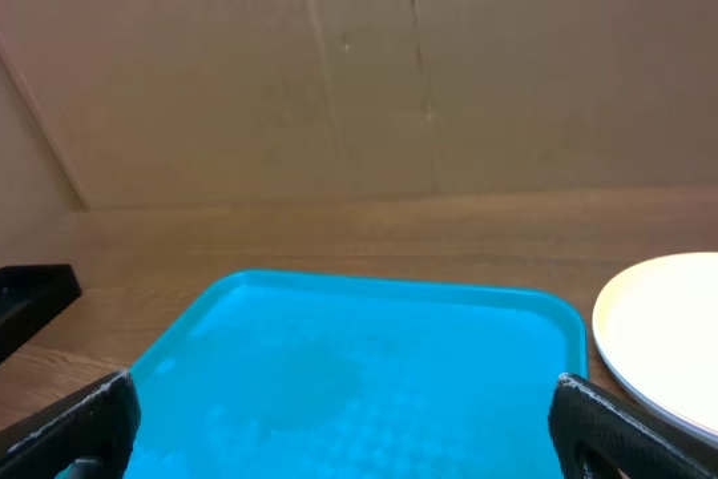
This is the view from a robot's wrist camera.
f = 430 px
Prompt: how far forward along the tool axis is the pale top plate at 700,338 relative to the finger tips
(a) 5.3in
(b) 2.5in
(c) 7.7in
(d) 3.7in
Response: c

Prompt: gripper to the pale top plate at 700,338: go left or go right?
(a) left
(b) right
Response: b

